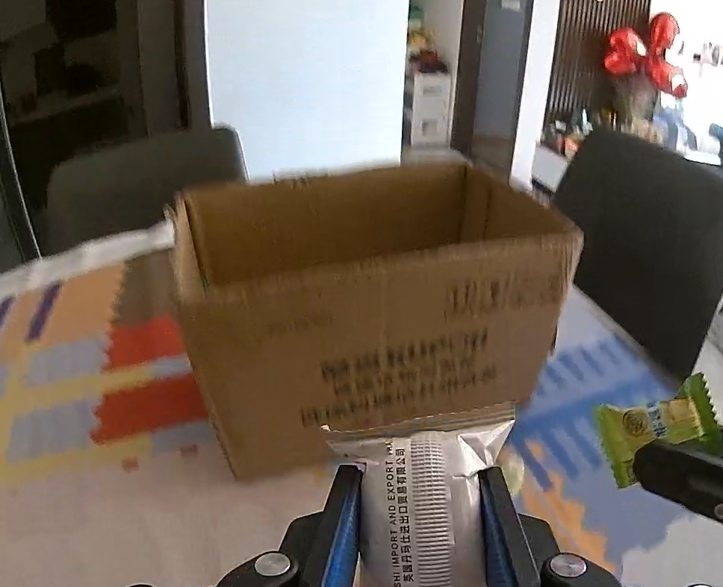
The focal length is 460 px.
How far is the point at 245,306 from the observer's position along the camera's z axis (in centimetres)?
20.8

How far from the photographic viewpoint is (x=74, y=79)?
264.0cm

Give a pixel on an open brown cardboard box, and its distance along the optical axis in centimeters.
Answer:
(373, 312), 23.3 centimeters

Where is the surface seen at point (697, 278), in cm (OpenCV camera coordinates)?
(52.6, -4.4, 58.9)

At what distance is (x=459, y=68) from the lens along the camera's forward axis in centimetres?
320.8

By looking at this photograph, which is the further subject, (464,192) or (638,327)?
(638,327)

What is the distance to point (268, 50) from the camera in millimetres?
1188

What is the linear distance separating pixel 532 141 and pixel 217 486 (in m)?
2.64

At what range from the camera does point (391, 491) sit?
3.97 inches

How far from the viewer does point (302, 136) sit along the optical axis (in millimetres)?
1364

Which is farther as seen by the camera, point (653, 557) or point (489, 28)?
point (489, 28)

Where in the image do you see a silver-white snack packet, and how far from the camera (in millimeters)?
[417, 514], 97 millimeters

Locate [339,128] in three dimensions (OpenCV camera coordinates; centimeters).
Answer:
(-7.9, -52.1, 138.6)

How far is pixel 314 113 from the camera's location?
4.382 feet

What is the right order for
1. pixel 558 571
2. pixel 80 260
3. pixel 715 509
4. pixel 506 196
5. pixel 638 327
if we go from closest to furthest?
pixel 558 571 → pixel 715 509 → pixel 506 196 → pixel 80 260 → pixel 638 327

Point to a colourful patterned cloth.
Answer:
[14,424]

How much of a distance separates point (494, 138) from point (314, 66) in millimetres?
2552

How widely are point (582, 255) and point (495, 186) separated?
542 mm

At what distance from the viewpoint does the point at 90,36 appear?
251.5 cm

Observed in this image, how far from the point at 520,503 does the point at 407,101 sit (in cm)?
367.4
